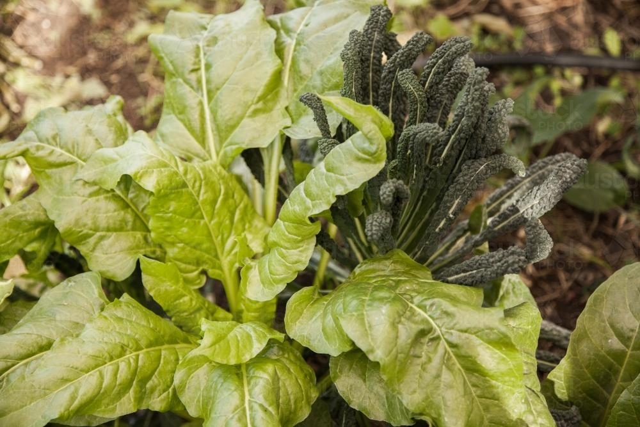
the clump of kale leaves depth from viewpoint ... 1.076 m.
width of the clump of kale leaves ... 0.368 m.
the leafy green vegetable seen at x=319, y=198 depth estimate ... 0.985 m.
